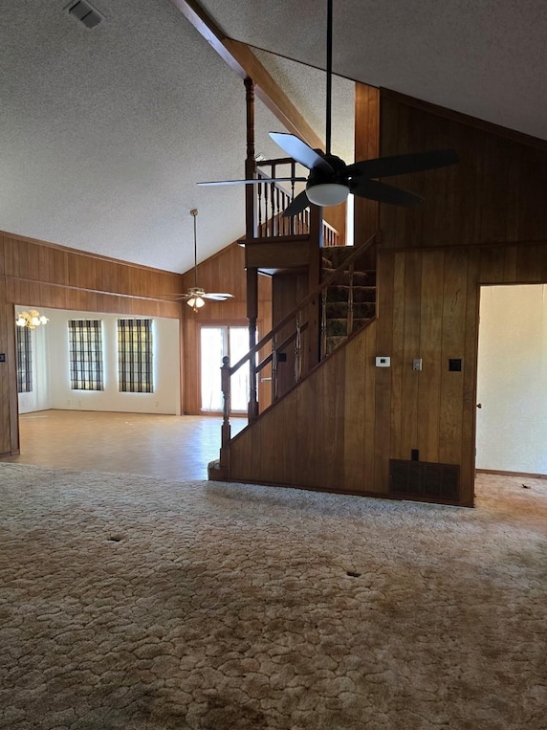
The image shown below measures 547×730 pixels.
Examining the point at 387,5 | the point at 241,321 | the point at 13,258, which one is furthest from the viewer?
the point at 241,321

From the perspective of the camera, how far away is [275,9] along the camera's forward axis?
11.8ft

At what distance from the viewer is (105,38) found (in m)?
4.11

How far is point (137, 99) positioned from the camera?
496 centimetres

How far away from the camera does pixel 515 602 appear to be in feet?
9.11

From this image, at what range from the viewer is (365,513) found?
4243mm

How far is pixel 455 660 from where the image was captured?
7.48 ft

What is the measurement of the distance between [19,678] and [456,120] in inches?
201

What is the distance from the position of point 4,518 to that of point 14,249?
13.1 ft

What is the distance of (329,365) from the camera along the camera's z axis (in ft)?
15.6

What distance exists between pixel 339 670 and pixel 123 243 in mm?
7306

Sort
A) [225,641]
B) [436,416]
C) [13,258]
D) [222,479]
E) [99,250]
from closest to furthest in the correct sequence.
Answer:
[225,641] → [436,416] → [222,479] → [13,258] → [99,250]

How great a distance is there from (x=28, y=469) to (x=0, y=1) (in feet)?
15.7

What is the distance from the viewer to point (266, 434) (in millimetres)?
5038

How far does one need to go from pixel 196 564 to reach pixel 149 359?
8.27 m

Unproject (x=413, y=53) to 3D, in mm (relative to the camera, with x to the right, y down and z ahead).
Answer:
(1030, -2291, 3466)

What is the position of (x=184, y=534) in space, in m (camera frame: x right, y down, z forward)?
(-0.72, 1.37, 3.77)

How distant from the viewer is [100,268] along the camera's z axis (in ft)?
26.8

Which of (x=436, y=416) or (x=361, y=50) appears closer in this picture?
(x=361, y=50)

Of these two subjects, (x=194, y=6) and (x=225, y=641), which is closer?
(x=225, y=641)

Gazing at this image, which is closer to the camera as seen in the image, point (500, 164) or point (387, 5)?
point (387, 5)

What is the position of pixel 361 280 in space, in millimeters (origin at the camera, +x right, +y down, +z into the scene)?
(1025, -984, 5491)

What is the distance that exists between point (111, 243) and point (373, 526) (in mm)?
6212
